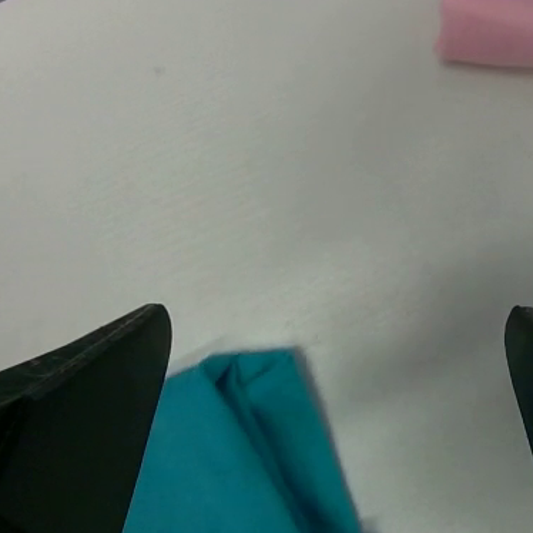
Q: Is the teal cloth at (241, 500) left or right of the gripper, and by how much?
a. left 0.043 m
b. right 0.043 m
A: a
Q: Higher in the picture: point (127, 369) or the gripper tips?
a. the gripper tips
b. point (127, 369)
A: a
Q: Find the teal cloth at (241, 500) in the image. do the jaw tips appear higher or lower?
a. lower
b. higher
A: b
